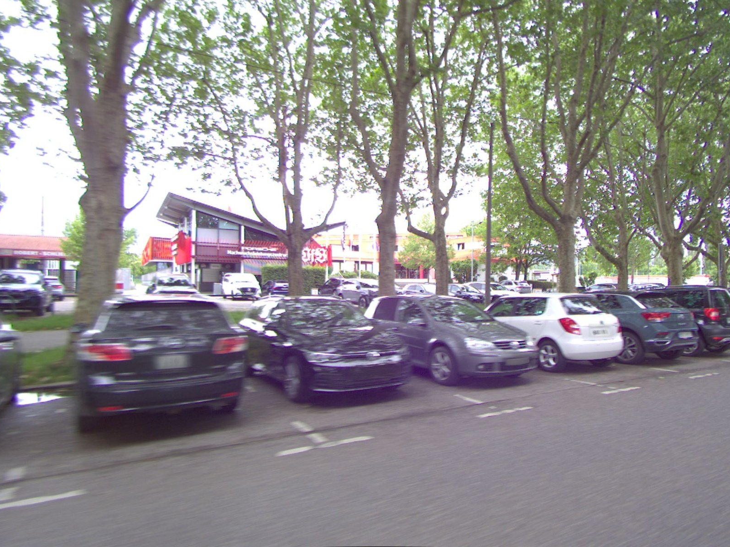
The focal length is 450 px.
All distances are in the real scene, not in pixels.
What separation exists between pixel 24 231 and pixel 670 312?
1814 inches

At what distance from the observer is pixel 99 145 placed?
892 centimetres

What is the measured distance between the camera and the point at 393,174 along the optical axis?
433 inches

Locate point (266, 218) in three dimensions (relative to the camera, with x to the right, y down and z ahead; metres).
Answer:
(-4.00, -2.17, 18.37)

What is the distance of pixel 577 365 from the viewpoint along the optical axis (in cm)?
856

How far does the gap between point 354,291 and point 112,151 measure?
52.9 feet

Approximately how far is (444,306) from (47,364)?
7.41 m

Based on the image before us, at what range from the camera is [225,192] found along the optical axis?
21.8m

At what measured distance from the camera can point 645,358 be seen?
31.4 feet

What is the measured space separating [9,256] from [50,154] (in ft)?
84.8

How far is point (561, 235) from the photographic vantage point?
601 inches

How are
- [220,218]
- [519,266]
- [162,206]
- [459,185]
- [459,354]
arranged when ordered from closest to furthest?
[459,354]
[459,185]
[220,218]
[162,206]
[519,266]

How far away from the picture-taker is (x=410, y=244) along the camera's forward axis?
156 ft

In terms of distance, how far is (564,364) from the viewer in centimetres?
887

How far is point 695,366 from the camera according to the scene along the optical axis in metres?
8.42

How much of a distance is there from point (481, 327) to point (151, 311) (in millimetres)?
4909

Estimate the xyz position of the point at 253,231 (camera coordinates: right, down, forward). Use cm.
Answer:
(-1055, -385, 4324)

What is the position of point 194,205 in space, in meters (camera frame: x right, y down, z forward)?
(-14.17, -5.42, 37.98)

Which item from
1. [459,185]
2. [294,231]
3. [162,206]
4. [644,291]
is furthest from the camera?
[162,206]

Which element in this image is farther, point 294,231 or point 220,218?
point 220,218

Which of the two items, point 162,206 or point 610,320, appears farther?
point 162,206

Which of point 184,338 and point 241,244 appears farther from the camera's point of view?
point 241,244

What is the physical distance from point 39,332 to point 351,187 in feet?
60.9
